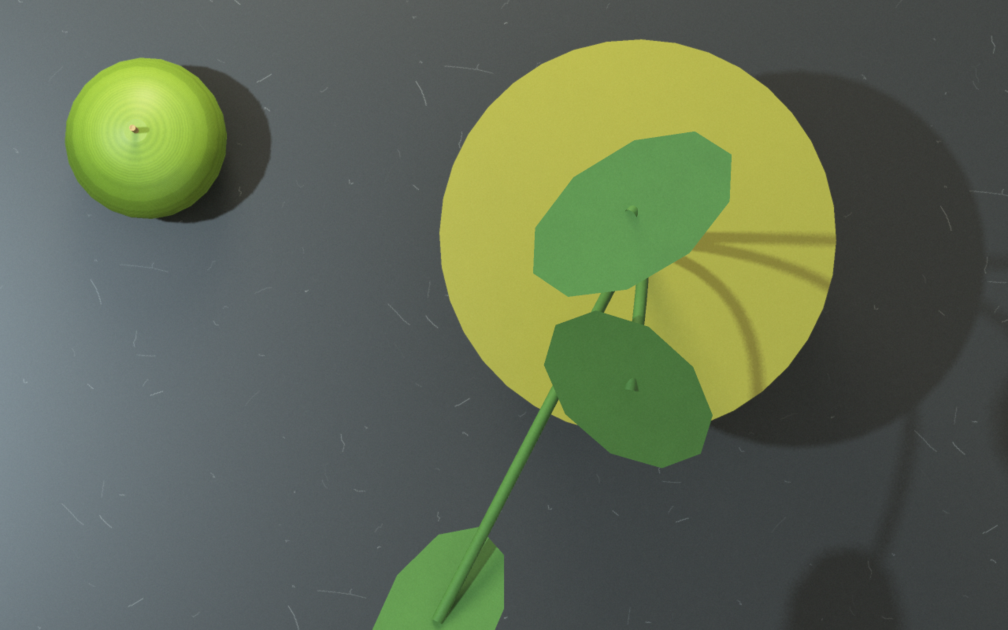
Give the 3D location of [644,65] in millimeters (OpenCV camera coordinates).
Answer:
(53, -94, 1092)

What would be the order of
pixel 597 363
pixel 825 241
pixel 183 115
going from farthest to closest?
pixel 183 115
pixel 825 241
pixel 597 363

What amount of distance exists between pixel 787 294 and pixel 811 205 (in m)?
0.035

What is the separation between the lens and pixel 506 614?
47.91 inches

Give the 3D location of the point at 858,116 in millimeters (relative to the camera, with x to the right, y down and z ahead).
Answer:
(150, -84, 1225)

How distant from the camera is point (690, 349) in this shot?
3.567ft

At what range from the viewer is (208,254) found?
1.225 metres

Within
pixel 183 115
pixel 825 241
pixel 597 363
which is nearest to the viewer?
pixel 597 363

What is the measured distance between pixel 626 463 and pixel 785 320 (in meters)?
0.155

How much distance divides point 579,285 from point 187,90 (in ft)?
1.222

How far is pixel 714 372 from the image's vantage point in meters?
1.087

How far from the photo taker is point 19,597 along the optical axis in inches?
48.02

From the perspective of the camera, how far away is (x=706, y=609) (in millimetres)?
1216

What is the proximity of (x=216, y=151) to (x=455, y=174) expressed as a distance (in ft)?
0.450

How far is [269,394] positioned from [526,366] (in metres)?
0.173

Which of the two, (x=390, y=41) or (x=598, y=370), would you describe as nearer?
(x=598, y=370)

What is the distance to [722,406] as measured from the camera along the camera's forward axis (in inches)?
42.75

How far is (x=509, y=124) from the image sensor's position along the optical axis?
1.092 m

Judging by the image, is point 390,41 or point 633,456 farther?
point 390,41

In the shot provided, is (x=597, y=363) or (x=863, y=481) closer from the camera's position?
(x=597, y=363)

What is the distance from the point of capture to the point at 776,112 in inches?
42.94

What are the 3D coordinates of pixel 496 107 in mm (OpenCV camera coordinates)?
(-3, -78, 1092)
